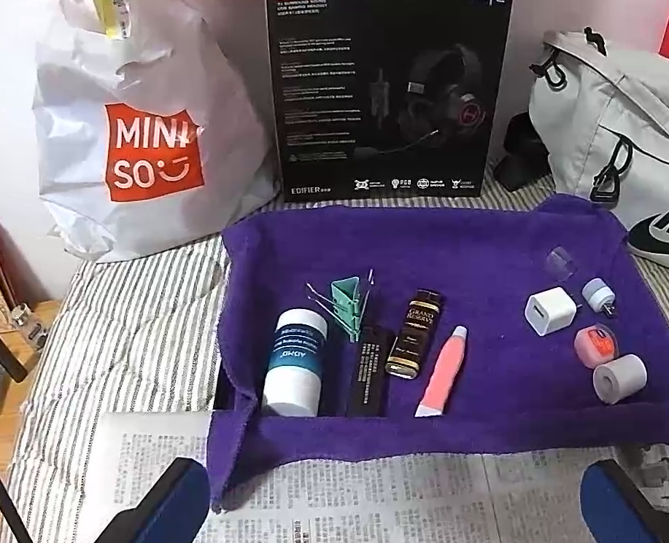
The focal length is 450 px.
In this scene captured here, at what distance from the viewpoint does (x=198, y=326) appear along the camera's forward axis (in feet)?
1.176

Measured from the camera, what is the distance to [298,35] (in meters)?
0.349

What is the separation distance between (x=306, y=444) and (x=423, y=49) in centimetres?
33.3

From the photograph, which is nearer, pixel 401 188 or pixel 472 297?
pixel 472 297

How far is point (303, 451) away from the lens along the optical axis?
259 mm

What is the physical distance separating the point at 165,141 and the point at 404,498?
0.312 meters

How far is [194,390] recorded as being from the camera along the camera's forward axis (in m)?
0.314

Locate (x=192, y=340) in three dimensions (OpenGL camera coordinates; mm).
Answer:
(-116, -53, -348)

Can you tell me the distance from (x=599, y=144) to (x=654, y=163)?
0.186 feet

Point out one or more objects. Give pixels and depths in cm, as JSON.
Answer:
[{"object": "orange tin", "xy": [595, 345], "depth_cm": 28.6}, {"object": "pink tube", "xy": [441, 371], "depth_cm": 29.0}, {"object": "black headset box", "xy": [387, 90], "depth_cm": 38.7}, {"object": "white charger cube", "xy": [548, 309], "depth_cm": 30.6}, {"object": "purple cloth tray", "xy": [476, 236], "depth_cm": 38.7}, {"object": "white roll", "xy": [619, 377], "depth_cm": 25.4}]

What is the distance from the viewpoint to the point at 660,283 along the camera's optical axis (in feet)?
1.189

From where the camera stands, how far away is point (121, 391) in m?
0.317

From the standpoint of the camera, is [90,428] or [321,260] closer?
[90,428]

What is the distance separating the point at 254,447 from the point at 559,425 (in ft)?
0.616

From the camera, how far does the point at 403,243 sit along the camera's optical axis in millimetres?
393

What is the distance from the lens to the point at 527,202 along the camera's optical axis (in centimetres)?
46.2

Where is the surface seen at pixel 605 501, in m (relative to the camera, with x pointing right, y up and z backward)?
(0.063, -0.053, -0.080)

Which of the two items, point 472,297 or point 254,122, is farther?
point 254,122
